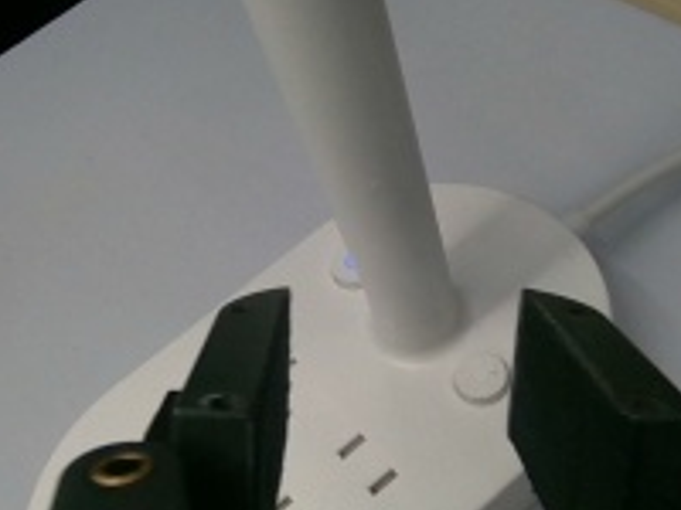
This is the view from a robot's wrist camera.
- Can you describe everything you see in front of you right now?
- A white post rises from a rounded white base that has dark slots like those of power outlets and round buttons, one with a bluish glow. A white cord leads off from the base to the right, and the whole thing sits on a plain pale surface. My two dark gripper fingers are visible in the lower part of the view, on either side.
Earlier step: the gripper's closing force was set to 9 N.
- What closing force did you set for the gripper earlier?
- 9 N
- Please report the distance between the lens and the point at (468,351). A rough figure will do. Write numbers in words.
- eight inches
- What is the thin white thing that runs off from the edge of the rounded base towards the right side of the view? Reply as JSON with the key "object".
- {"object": "cord"}
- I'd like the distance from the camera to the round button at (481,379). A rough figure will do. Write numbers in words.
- seven inches
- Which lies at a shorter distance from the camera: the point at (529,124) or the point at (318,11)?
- the point at (318,11)
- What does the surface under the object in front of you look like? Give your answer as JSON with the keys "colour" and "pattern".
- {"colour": "pale grey", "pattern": "plain"}
